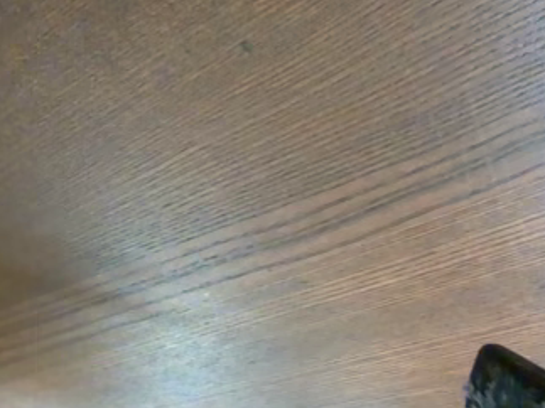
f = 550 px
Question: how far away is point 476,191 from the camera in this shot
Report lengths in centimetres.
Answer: 21.5 centimeters

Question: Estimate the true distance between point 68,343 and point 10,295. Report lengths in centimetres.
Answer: 4.3 centimeters

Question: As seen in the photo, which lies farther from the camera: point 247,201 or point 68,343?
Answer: point 68,343

